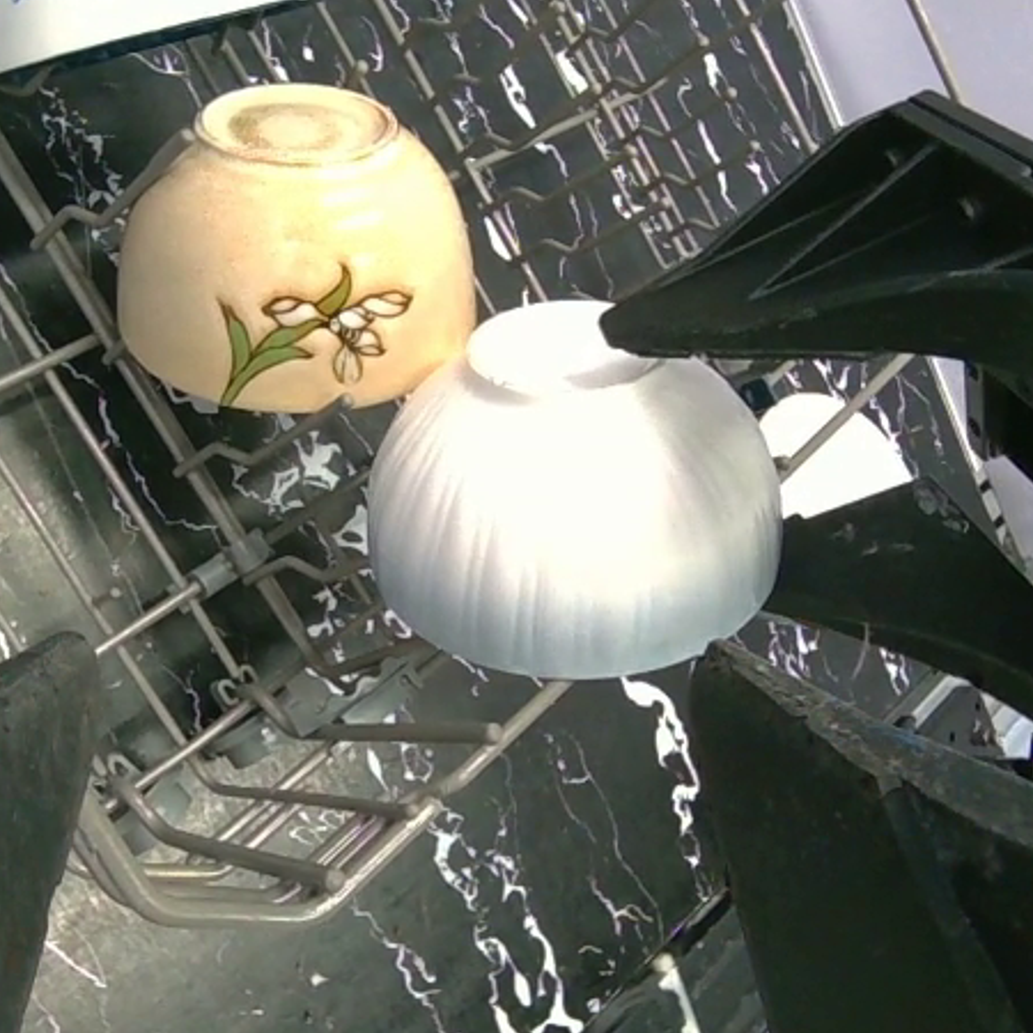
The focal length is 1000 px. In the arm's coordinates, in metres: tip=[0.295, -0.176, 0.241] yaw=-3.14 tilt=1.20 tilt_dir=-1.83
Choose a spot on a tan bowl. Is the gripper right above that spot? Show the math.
Tan bowl: pixel (299, 304)
Spot straight below the gripper: (22, 716)
Gap right in the image ~ 0.033 m
Gap up in the image ~ 0.107 m
Image right, in the arm's axes = (cos(yaw), sin(yaw)) = (cos(-3.14), sin(-3.14)) = (-1.000, -0.002)
Image up, in the arm's axes = (-sin(yaw), cos(yaw)) = (0.002, -1.000)
Move = gap right * image right + gap up * image up = 0.033 * (-1.000, -0.002) + 0.107 * (0.002, -1.000) = (-0.033, -0.107) m
Goal = tip + move = (0.295, -0.176) + (-0.033, -0.107) = (0.262, -0.283) m
Length of the move = sqrt((-0.033)**2 + (-0.107)**2) = 0.112 m
Lined up (within 0.02 m)? 0.112 >= 0.02, so no
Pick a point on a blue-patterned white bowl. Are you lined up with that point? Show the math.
Blue-patterned white bowl: pixel (70, 19)
Spot straight below the gripper: (22, 716)
Gap right in the image ~ -0.033 m (measured in the arm's xy plane; from this camera angle, the point appears right of the landing spot)
Gap up in the image ~ 0.174 m
Image right, in the arm's axes = (cos(yaw), sin(yaw)) = (cos(-3.14), sin(-3.14)) = (-1.000, -0.002)
Image up, in the arm's axes = (-sin(yaw), cos(yaw)) = (0.002, -1.000)
Move = gap right * image right + gap up * image up = -0.033 * (-1.000, -0.002) + 0.174 * (0.002, -1.000) = (0.033, -0.174) m
Goal = tip + move = (0.295, -0.176) + (0.033, -0.174) = (0.328, -0.350) m
Length of the move = sqrt(0.033**2 + (-0.174)**2) = 0.177 m
Lined up (within 0.02 m)? 0.177 >= 0.02, so no
